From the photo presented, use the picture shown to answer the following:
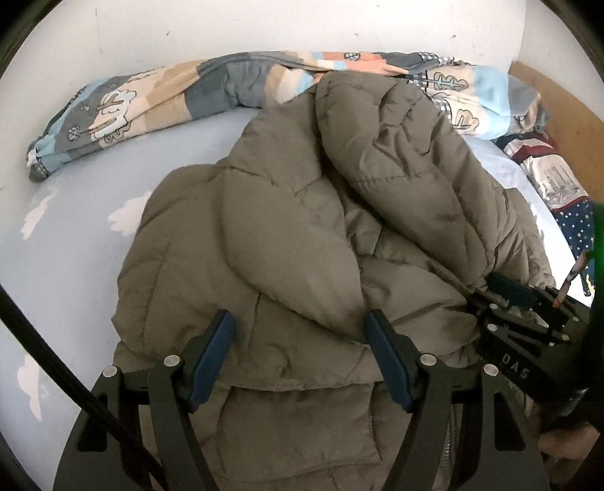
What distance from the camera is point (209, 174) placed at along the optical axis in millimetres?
183

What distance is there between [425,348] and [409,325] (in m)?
0.019

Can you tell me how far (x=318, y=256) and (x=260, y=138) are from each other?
9.7cm

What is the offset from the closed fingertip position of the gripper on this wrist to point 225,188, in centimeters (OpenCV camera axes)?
(-4.6, -7.5, 0.8)

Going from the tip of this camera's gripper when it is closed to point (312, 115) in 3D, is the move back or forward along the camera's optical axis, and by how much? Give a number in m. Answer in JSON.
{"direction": "forward", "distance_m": 0.025}

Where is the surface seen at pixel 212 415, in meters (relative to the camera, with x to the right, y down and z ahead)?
(-0.054, 0.102, 0.112)

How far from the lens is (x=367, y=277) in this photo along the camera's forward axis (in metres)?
0.124

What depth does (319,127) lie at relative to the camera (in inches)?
5.82

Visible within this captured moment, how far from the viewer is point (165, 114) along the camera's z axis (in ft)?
1.250

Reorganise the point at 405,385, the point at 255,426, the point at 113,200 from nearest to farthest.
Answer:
1. the point at 405,385
2. the point at 255,426
3. the point at 113,200

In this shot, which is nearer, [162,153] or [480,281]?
[480,281]

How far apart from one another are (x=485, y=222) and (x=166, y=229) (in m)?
0.230

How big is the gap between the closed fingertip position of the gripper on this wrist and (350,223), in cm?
6.5

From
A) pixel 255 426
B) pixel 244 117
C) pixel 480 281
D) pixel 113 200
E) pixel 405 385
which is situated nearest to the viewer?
pixel 405 385

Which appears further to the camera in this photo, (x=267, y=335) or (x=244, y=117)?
(x=244, y=117)

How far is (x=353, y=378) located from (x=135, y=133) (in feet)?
1.992

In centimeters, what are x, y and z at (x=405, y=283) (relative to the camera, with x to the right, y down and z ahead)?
(5.8, 1.7, 11.7)

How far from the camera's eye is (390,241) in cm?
14.1

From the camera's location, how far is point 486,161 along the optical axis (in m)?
0.410

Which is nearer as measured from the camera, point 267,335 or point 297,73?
point 267,335

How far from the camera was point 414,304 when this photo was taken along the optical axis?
113 millimetres

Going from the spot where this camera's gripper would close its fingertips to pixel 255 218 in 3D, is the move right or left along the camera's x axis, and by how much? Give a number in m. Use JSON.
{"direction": "left", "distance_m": 0.023}

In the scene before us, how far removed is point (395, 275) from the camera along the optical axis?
11.9 centimetres

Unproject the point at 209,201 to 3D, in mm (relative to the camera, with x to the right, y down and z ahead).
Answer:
(-65, -37, 158)

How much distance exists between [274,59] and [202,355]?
0.536 meters

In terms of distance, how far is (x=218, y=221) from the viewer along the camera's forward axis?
0.475 feet

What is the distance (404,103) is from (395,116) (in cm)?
2.2
